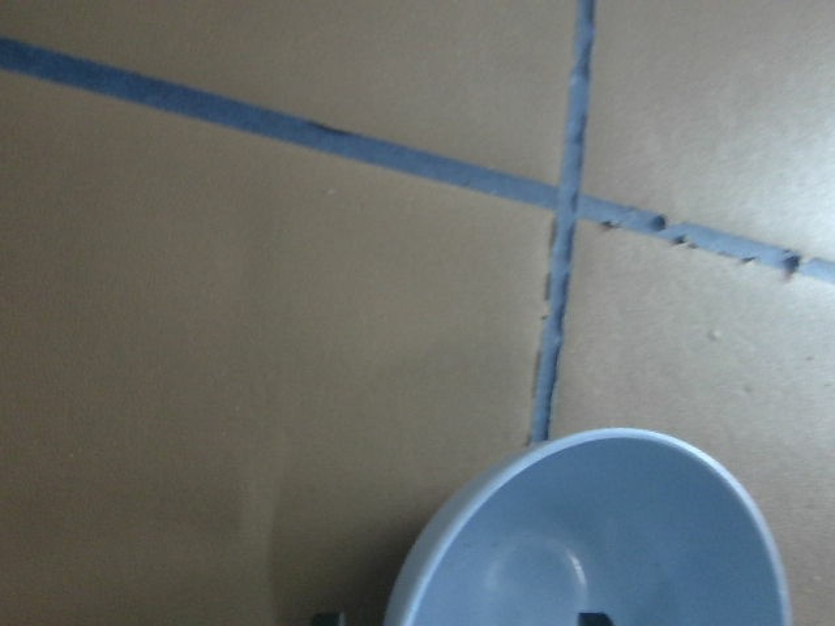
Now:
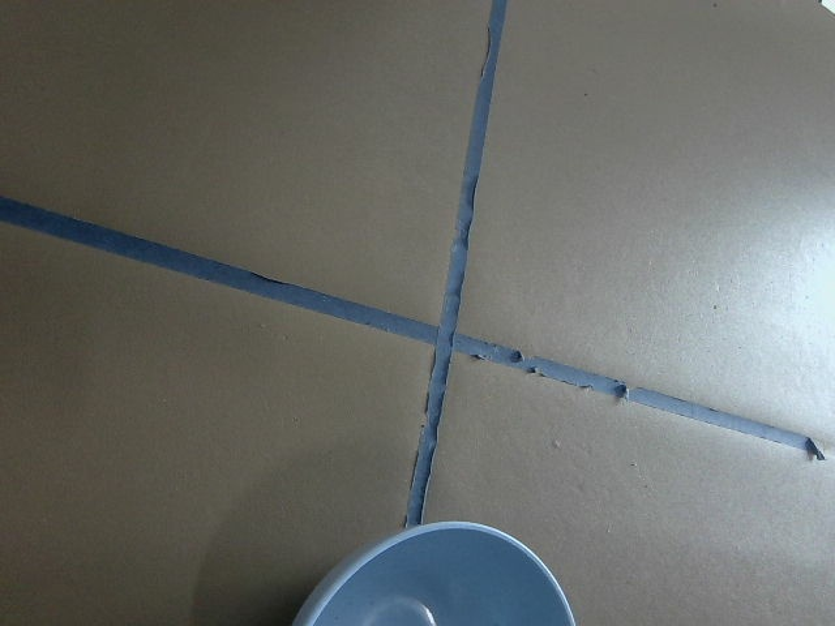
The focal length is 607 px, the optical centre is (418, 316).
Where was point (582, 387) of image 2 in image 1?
[744, 261]
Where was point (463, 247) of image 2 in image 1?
[584, 78]
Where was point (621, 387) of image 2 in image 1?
[793, 259]
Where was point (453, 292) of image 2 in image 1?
[573, 140]
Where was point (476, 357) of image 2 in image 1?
[608, 226]
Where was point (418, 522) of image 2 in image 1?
[547, 438]
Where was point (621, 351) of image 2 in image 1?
[792, 212]
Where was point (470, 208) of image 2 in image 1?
[590, 24]
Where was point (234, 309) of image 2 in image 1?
[289, 171]
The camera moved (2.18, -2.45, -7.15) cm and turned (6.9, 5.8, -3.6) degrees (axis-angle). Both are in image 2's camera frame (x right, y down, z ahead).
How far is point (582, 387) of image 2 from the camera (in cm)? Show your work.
Match in image 1: (744, 261)
Lens distortion: small
Without the rotation = (744, 261) rotated by (-6.9, -5.8, 3.6) degrees = (669, 353)
Disparity in x = 669 - 582 = 87 px
Pixels from centre = 669 - 418 = 251 px
Depth = (focal length · move right - pixels from centre · move ahead) / disparity = (607 · 2.18 - 251 · (-7.15)) / 87 = (1323.26 - (-1794.65)) / 87 = 3117.91 / 87 = 35.8 cm
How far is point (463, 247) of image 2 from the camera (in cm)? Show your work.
Match in image 1: (584, 78)
Lens distortion: small
Without the rotation = (584, 78) rotated by (-6.9, -5.8, 3.6) degrees = (526, 171)
Disparity in y = 171 - 247 = -76 px
Pixels from centre = 171 - 316 = -145 px
Depth = (focal length · move down - pixels from centre · move ahead) / disparity = (607 · (-2.45) - (-145) · (-7.15)) / (-76) = (-1487.15 - 1036.75) / (-76) = -2523.9 / (-76) = 33.2 cm
